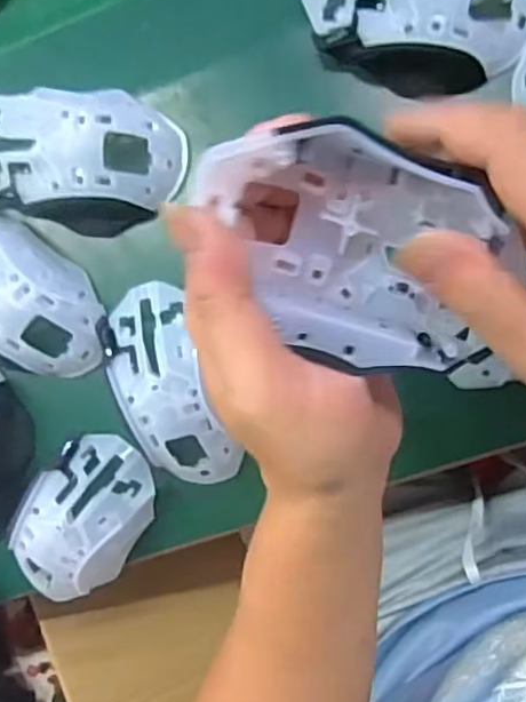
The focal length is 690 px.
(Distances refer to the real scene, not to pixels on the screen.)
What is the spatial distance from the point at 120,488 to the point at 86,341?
3.44 inches

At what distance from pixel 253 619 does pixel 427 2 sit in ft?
0.988

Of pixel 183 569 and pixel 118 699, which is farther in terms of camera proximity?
pixel 118 699

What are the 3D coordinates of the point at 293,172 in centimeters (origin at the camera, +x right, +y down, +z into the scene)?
(1.2, -6.0, 24.4)

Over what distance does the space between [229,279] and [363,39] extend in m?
0.200

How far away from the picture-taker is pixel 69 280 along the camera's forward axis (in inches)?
16.54

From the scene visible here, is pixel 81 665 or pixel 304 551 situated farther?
pixel 81 665

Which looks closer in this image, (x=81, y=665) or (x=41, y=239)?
(x=41, y=239)

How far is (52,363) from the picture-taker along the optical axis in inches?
16.68

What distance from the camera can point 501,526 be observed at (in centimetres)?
46.1

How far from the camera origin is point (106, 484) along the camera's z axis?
0.409 metres

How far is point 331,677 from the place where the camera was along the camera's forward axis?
1.040 ft

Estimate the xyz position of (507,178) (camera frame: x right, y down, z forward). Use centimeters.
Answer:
(7.6, -5.3, 20.9)

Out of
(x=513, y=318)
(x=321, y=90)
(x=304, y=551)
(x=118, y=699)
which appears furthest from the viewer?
(x=118, y=699)

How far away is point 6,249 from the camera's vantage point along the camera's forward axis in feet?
1.351

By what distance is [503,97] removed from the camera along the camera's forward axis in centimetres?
36.1

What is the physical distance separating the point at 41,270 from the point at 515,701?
34.6 centimetres

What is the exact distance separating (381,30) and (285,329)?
193 millimetres

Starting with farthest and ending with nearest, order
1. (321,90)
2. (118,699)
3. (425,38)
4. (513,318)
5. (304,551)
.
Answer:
(118,699) > (321,90) > (425,38) > (304,551) > (513,318)

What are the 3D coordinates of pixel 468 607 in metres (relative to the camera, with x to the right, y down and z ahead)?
(0.134, 0.169, 0.422)

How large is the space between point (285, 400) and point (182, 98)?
247 mm

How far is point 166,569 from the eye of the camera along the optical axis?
446 millimetres

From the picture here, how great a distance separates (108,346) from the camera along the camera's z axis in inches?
15.88
